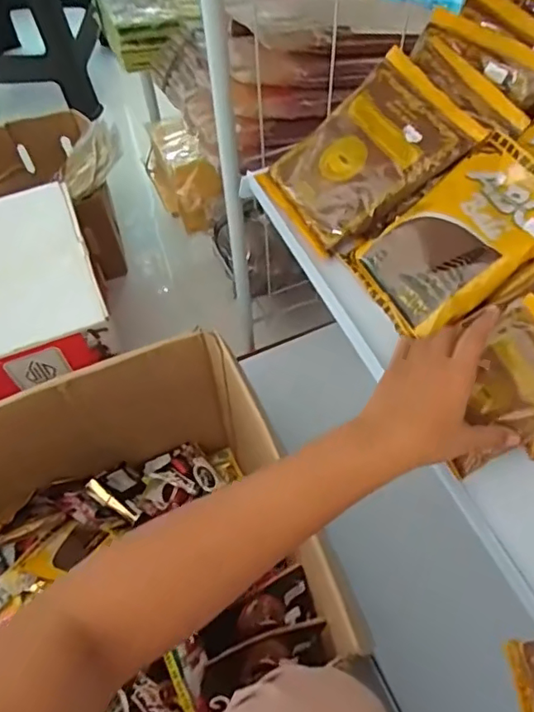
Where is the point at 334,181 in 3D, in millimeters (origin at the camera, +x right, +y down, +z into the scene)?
(64, -167, 543)

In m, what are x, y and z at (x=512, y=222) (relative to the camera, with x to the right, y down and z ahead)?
(0.207, -0.113, 0.486)

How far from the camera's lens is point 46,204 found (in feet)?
2.931

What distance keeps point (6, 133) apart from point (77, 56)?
375 mm

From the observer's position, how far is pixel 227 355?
2.258 feet

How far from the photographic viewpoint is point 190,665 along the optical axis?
0.666m

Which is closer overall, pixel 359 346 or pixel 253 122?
pixel 359 346

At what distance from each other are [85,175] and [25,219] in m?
0.160

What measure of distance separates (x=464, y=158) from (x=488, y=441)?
272 millimetres

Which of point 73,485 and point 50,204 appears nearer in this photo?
point 73,485

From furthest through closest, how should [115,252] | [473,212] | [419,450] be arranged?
1. [115,252]
2. [473,212]
3. [419,450]

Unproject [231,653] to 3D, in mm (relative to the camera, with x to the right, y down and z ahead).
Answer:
(-35, 294, 559)

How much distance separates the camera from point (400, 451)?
36.8cm

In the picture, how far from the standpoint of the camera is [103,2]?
32.04 inches

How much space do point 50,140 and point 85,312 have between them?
1.950 feet

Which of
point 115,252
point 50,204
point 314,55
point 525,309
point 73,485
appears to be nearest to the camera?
point 525,309

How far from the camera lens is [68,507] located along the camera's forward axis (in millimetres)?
792

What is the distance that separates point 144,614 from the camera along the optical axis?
0.307 metres

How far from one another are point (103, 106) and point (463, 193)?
1.222 meters

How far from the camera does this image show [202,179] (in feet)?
3.198

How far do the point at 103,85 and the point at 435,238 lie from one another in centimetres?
126.9

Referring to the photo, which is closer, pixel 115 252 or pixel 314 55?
pixel 314 55

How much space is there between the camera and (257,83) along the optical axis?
24.28 inches
